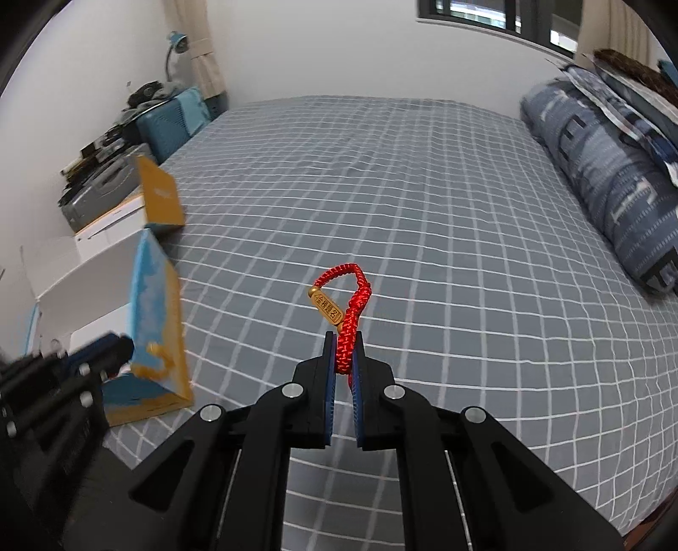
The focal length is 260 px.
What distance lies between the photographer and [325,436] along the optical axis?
62 millimetres

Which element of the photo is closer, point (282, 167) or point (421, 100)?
point (282, 167)

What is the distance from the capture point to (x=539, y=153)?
0.65 metres

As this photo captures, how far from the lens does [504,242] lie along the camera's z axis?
0.41m

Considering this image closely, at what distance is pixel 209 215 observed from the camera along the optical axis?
51.8 centimetres

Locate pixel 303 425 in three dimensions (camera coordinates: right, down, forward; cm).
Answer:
(-1.2, 4.1, 6.4)

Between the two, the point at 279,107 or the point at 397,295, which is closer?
the point at 397,295

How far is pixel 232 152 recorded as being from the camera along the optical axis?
763 mm

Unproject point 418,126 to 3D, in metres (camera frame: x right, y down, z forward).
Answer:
(0.246, -0.512, 0.765)

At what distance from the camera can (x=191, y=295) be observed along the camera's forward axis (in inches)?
14.24

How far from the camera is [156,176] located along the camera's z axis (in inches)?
13.99

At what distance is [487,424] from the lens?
0.06 meters

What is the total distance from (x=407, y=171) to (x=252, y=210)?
37.8 cm

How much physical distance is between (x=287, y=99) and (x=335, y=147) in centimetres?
56.4

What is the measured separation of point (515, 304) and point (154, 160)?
130.4 cm

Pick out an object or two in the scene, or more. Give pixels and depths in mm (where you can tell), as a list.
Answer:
- folded blue patterned duvet (601, 170)
- red braided cord bracelet (353, 309)
- bed (403, 191): 532 mm
- gold tag (326, 307): 138 mm
- box (156, 321): 252 mm

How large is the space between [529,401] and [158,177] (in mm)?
669

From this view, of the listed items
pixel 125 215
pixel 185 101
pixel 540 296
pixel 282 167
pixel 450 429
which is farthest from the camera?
pixel 185 101
